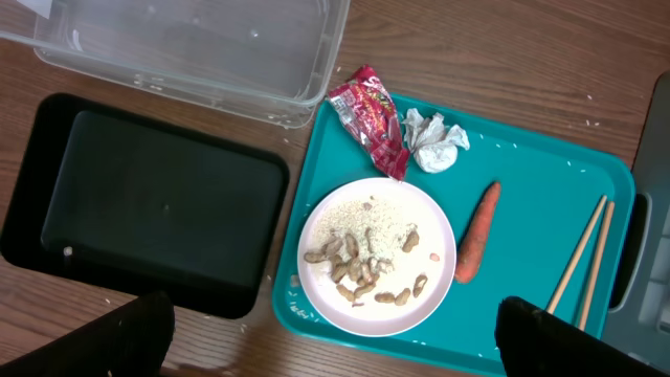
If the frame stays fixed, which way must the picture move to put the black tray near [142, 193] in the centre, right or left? Right
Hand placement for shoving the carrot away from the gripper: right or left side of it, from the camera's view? Left
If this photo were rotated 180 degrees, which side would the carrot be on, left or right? Left
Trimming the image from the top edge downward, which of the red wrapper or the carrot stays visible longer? The carrot
